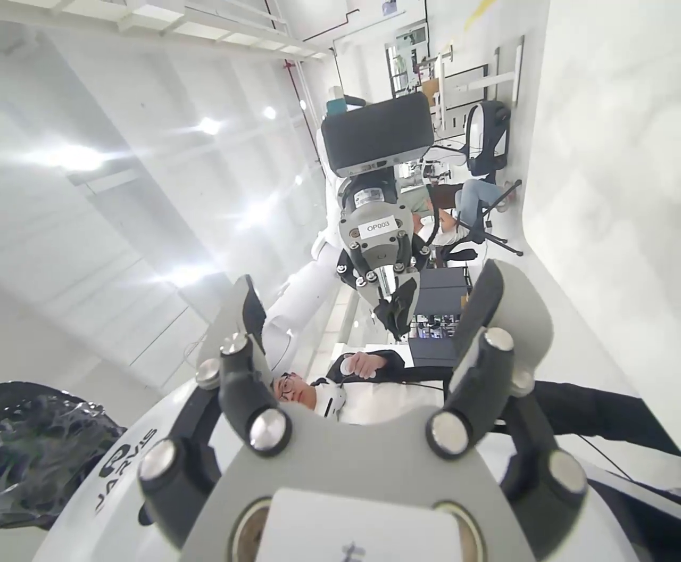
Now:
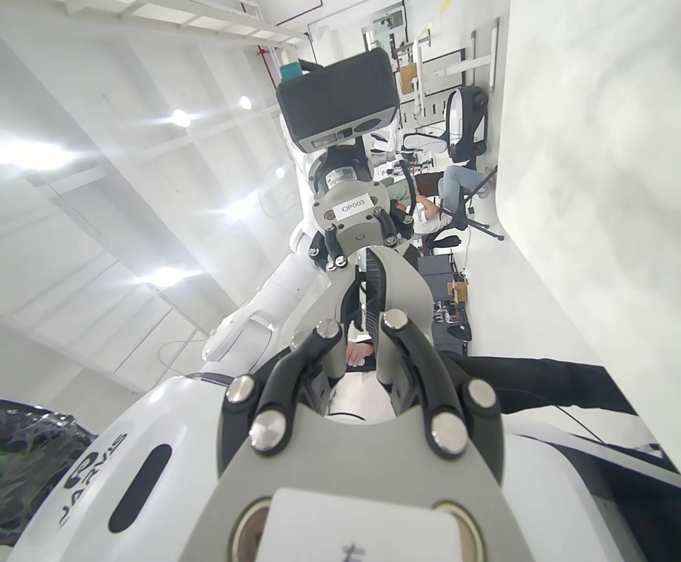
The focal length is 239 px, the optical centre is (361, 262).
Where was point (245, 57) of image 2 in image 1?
[272, 70]
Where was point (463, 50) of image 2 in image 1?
[485, 66]
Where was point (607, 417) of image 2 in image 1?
[636, 452]
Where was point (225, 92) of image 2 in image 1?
[251, 102]
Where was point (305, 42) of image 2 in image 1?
[329, 56]
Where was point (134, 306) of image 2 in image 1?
[154, 302]
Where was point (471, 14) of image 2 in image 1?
[495, 31]
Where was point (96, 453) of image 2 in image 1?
[128, 446]
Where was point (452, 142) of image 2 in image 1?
[472, 156]
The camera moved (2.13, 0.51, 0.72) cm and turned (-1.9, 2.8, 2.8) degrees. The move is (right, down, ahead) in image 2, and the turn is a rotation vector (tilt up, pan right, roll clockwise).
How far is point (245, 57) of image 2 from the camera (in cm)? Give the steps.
In image 1: (272, 70)
Lens distortion: small
Corrected for the turn = (272, 70) rotated by (1.9, -2.8, -2.8) degrees = (246, 57)
Parallax in x = 246 - 245 = 1 px, too small to triangulate
Depth by eye ≈ 498.4 cm
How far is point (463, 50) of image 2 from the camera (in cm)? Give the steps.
In image 1: (485, 66)
Lens distortion: small
Corrected for the turn = (485, 66) rotated by (1.9, -2.8, -2.8) degrees = (464, 52)
Parallax in y = 52 - 50 = 2 px, too small to triangulate
Depth by eye ≈ 291.9 cm
